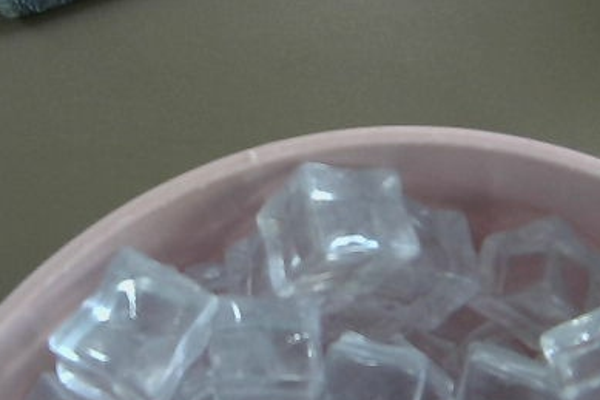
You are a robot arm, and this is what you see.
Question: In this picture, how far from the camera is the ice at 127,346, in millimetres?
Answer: 142

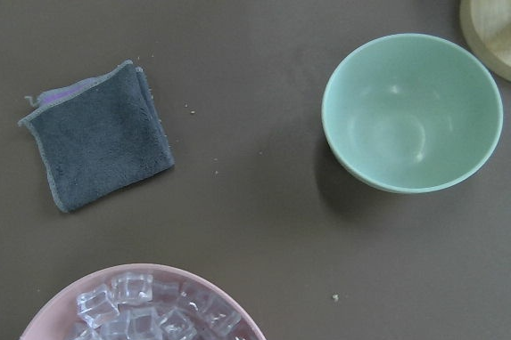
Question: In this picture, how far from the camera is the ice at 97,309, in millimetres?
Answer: 305

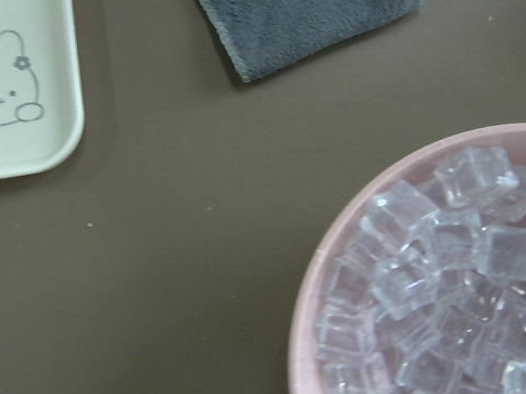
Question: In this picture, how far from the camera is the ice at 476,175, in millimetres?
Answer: 247

